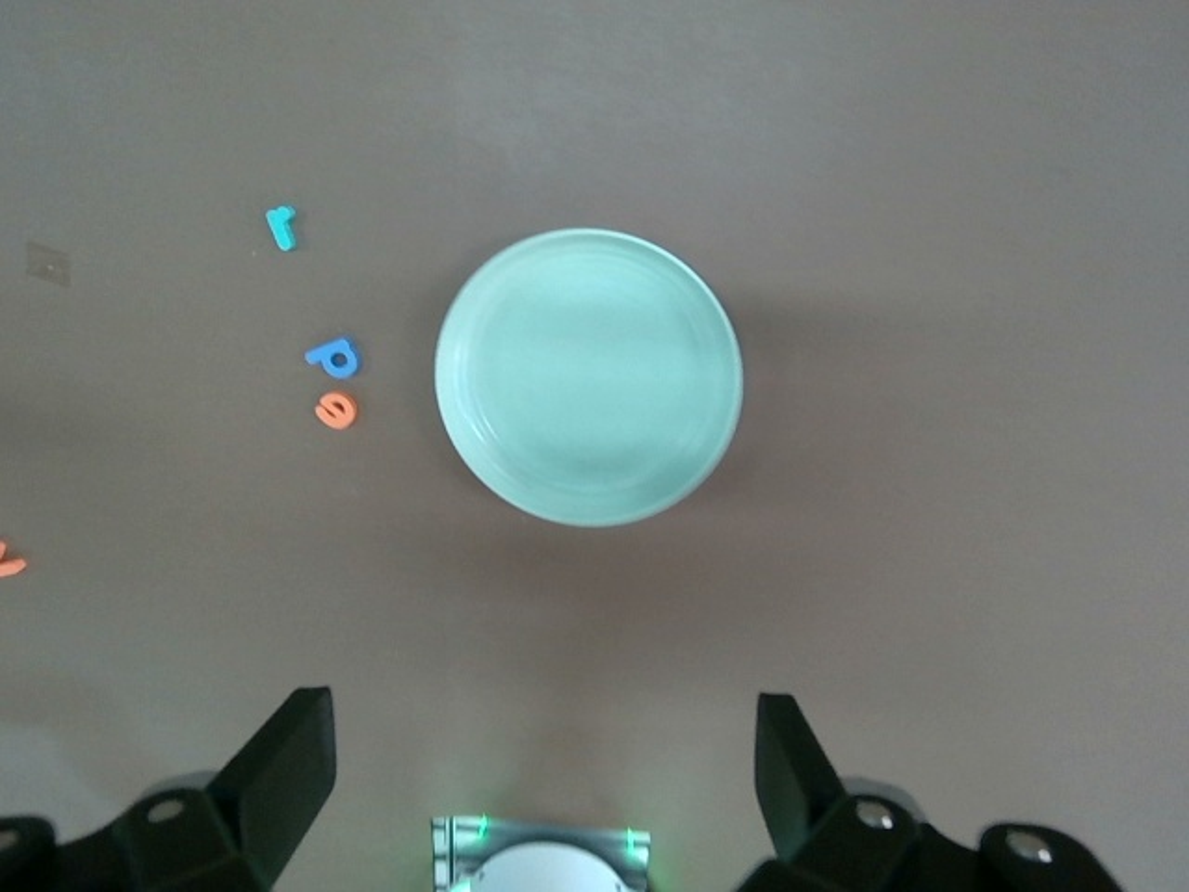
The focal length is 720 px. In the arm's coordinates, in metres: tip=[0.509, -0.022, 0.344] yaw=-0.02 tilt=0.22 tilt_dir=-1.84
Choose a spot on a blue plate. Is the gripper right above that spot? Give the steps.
Blue plate: pixel (591, 367)
Where the gripper would land: (606, 371)
Gap right in the image ≈ -0.010 m
Gap up in the image ≈ 0.003 m
Image right, in the arm's axes = (cos(yaw), sin(yaw)) = (cos(-0.02), sin(-0.02)) = (1.000, -0.020)
Image up, in the arm's axes = (-sin(yaw), cos(yaw)) = (0.020, 1.000)
Move = gap right · image right + gap up · image up = -0.010 · (1.000, -0.020) + 0.003 · (0.020, 1.000) = (-0.010, 0.003) m
Target = tip + move = (0.509, -0.022) + (-0.010, 0.003) = (0.499, -0.019) m
Length of the move = √((-0.010)² + 0.003²) = 0.010 m
Lined up (within 0.02 m)? 0.010 < 0.02, so yes
